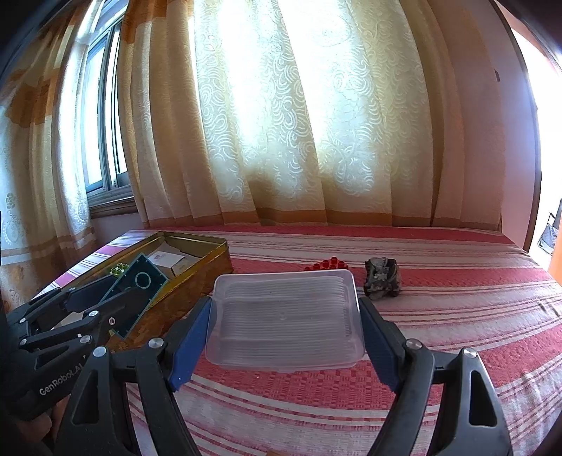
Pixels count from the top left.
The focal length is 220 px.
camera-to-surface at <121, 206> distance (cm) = 65.5
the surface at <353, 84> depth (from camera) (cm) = 32.5
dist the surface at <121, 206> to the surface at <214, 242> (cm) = 61.7
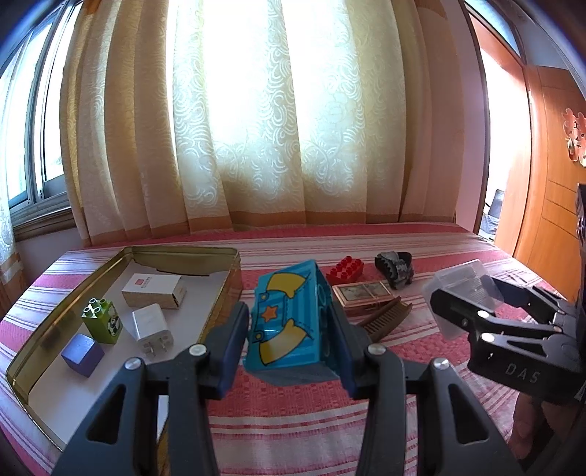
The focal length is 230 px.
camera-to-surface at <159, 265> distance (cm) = 30.3
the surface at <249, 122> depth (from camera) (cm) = 38.3
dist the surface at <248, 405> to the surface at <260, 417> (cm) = 1.5
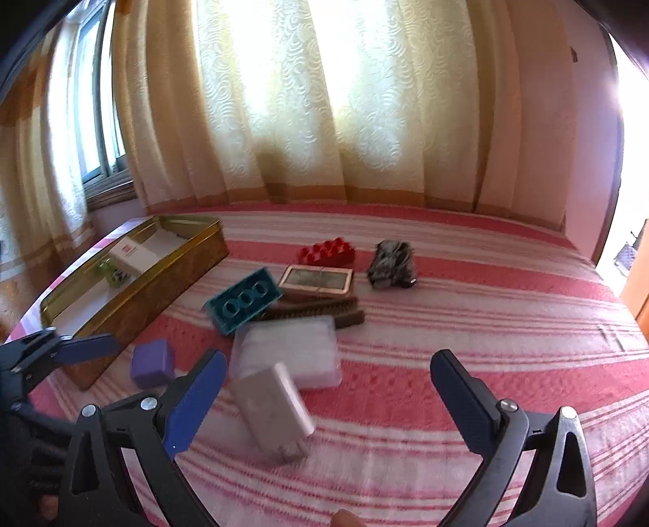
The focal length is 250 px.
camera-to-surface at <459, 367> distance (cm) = 8.4
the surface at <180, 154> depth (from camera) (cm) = 44.1
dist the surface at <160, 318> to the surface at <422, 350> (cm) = 27.1
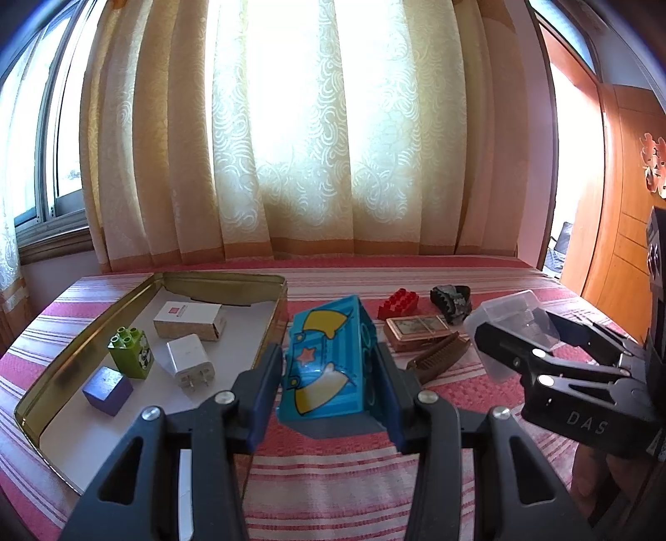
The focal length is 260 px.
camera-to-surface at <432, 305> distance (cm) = 35.0
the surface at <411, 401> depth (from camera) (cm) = 7.5
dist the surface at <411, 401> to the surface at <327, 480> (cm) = 11.1
